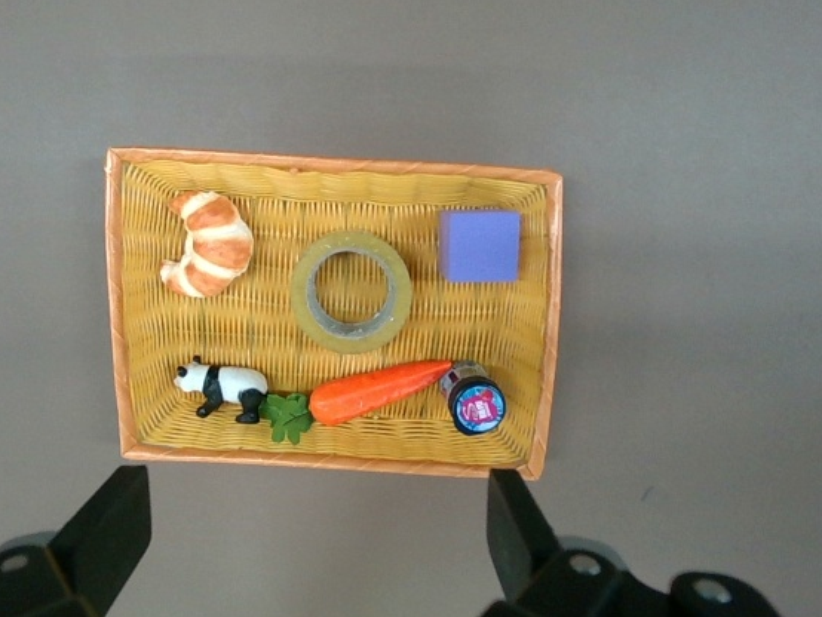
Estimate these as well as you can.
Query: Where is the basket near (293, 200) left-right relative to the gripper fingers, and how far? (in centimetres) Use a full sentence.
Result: The arm's lateral step to align the jaws with the basket is 5.0 centimetres left.
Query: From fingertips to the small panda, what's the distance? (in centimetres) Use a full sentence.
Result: Measured at the fingertips, my distance to the small panda is 40.3 centimetres.
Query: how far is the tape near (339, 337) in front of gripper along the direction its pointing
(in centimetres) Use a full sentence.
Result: The along-axis distance from the fingertips to the tape works out to 36.2 centimetres.
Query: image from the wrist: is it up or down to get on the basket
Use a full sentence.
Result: To point right at the basket, the image-frame shift for the gripper is up.
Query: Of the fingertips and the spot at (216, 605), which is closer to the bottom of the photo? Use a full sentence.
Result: The spot at (216, 605) is nearer the bottom of the photo than the fingertips.
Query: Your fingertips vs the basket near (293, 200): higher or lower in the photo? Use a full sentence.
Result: In the photo, the fingertips appear lower than the basket near (293, 200).
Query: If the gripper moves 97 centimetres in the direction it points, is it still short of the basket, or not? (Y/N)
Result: N
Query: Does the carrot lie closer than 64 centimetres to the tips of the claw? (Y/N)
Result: Y
